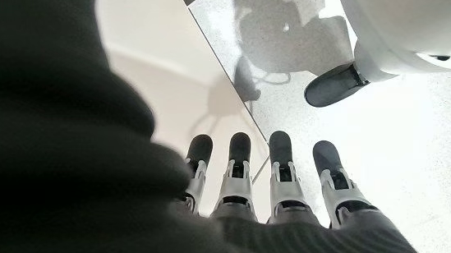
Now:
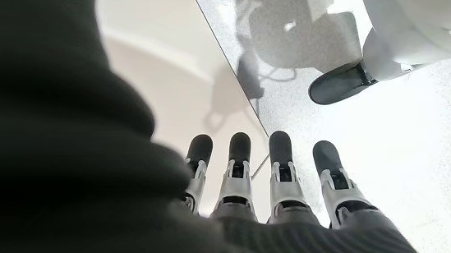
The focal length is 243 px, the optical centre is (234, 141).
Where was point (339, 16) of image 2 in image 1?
[330, 19]
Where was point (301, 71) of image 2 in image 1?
[295, 74]
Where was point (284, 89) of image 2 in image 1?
[280, 92]
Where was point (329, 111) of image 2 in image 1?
[325, 113]
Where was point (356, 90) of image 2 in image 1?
[351, 91]
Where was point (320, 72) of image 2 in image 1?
[314, 75]
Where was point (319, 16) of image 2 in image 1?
[311, 20]
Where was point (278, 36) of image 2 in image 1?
[272, 41]
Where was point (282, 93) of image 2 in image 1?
[277, 96]
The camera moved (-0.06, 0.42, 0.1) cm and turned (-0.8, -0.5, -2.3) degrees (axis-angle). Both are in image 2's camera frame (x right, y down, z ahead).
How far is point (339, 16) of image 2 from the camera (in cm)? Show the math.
Match in image 1: (330, 19)
Lens distortion: small
Corrected for the turn = (330, 19) rotated by (0.8, 0.5, 2.3) degrees = (338, 18)
Disparity in y = 18 - 16 = 2 px, too small to triangulate
Estimated depth: about 50.5 cm
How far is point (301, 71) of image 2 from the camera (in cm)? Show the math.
Match in image 1: (295, 74)
Lens distortion: small
Corrected for the turn = (295, 74) rotated by (0.8, 0.5, 2.3) degrees = (300, 73)
Disparity in y = 73 - 71 = 2 px, too small to triangulate
Estimated depth: about 54.5 cm
